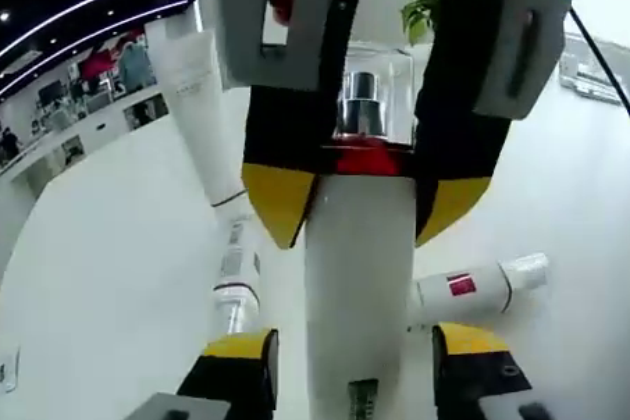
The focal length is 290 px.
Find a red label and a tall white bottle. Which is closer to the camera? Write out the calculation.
Red label: pixel (462, 285), depth ≈ 15.9 cm
Tall white bottle: pixel (351, 302), depth ≈ 9.5 cm
Depths: 9.5 < 15.9
Closer to the camera: tall white bottle
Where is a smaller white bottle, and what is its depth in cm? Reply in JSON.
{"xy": [232, 280], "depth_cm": 18.2}
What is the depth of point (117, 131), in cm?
156.3
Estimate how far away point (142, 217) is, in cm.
31.2
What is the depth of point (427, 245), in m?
0.229
